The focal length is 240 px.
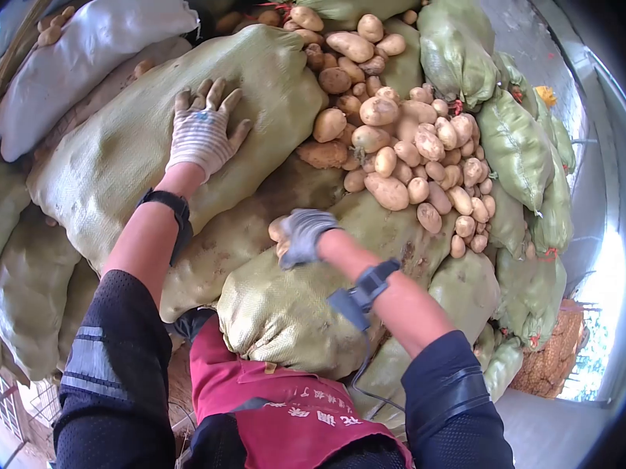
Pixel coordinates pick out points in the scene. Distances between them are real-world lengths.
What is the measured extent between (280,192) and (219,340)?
0.360 meters

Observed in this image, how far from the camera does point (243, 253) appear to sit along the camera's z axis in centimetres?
49.8

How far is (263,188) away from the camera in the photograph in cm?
47.3

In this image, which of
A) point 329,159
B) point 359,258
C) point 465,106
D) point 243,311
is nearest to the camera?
point 359,258

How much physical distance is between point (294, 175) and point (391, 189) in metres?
0.210

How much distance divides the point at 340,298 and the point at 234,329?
0.231 m

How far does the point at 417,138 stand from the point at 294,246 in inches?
14.58

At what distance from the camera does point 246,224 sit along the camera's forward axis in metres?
0.484

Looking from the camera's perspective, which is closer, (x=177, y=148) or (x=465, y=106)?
(x=177, y=148)

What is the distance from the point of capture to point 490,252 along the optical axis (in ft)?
2.628

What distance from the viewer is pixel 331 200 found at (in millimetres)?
577

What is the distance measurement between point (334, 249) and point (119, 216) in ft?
1.074

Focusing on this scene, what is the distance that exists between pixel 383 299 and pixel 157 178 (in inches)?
14.10

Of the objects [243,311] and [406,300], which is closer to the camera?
[406,300]

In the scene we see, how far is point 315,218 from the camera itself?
38.4cm

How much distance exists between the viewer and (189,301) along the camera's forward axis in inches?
19.77

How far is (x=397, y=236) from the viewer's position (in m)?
0.516

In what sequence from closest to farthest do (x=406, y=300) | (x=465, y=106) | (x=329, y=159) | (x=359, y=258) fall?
(x=406, y=300), (x=359, y=258), (x=329, y=159), (x=465, y=106)

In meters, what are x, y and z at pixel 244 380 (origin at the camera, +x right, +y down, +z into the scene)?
(-0.113, 0.255, 0.348)

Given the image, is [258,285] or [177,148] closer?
[177,148]

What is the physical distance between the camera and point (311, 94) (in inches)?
15.20

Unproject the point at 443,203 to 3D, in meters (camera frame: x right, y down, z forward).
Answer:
(0.333, -0.081, 0.544)

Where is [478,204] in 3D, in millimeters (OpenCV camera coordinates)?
(490, -90, 581)
